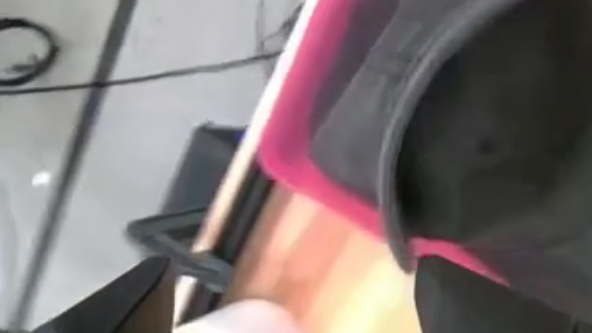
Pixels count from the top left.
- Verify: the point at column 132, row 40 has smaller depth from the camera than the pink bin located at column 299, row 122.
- No
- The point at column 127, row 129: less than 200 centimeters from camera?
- Yes
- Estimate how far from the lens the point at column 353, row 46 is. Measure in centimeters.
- Roughly 32.0 centimeters.
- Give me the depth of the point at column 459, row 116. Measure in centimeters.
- Looks like 26.4 centimeters.
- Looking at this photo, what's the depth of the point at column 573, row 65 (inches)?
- The camera is 10.0 inches from the point at column 573, row 65.
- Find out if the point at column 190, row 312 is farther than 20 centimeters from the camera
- Yes
